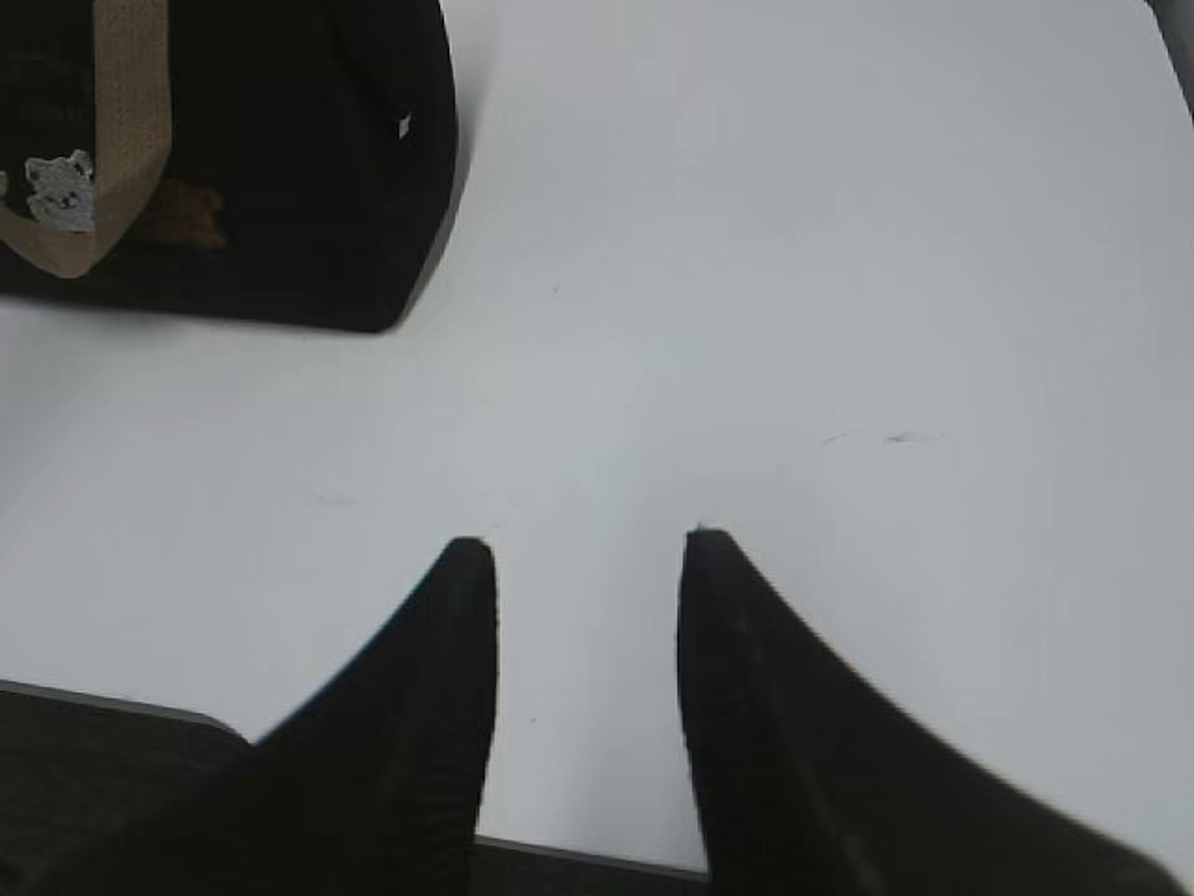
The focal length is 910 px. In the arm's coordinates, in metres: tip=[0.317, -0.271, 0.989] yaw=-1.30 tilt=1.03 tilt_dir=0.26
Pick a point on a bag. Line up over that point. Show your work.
Bag: pixel (319, 168)
Going straight down, the gripper lands at: (579, 875)
Gap right in the image ~ -0.102 m
Gap up in the image ~ 0.246 m
Image right, in the arm's axes = (cos(yaw), sin(yaw)) = (cos(-1.30), sin(-1.30)) = (0.267, -0.964)
Image up, in the arm's axes = (-sin(yaw), cos(yaw)) = (0.964, 0.267)
Move = gap right * image right + gap up * image up = -0.102 * (0.267, -0.964) + 0.246 * (0.964, 0.267) = (0.210, 0.164) m
Goal = tip + move = (0.317, -0.271) + (0.210, 0.164) = (0.527, -0.107) m
Length of the move = sqrt(0.210**2 + 0.164**2) = 0.266 m
Lined up to begin with (within 0.02 m)? 0.266 >= 0.02, so no
